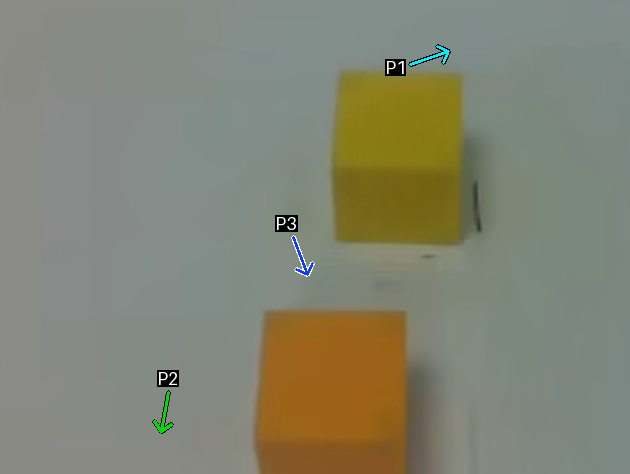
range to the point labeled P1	50.2 cm
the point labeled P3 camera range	43.8 cm
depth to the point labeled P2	40.6 cm
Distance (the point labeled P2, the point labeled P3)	8.0 cm
